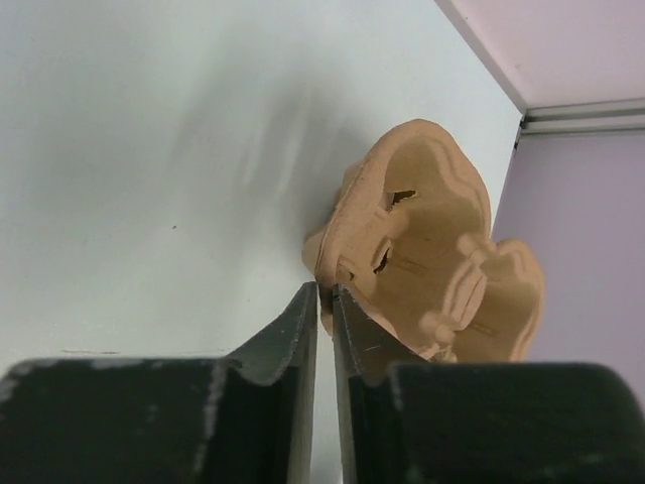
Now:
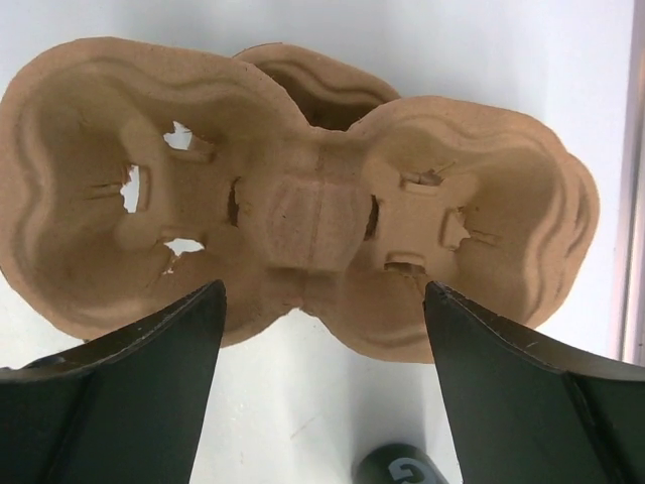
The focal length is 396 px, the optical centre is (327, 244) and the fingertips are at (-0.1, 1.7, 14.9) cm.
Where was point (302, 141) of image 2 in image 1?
[485, 247]
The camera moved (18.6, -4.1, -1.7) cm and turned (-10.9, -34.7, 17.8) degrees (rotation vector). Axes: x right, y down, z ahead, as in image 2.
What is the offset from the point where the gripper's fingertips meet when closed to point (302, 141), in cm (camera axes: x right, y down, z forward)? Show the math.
In image 1: (485, 247)
Lens distortion: small
Without the rotation = (485, 247) rotated by (10.9, 34.7, -17.8) degrees = (907, 3)
Shift in x = 907 - 302 = 605 px
Pixels from centre = 907 - 327 = 580 px
Depth = (focal length × move right - pixels from centre × move ahead) / shift = (396 × 18.6 - 580 × (-1.7)) / 605 = (7365.6 - (-986)) / 605 = 8351.6 / 605 = 13.8 cm
Right of the camera = (x - centre x) × depth / focal length = (302 - 327) × 13.8 / 396 = -0.9 cm
Down from the camera = (y - centre y) × depth / focal length = (141 - 244) × 13.8 / 396 = -3.6 cm
Offset = (right, down, depth) - fingertips = (-0.9, -3.6, 13.8) - (-0.1, 1.7, 14.9) = (-0.8, -5.3, -1.1) cm
Between the fingers? no
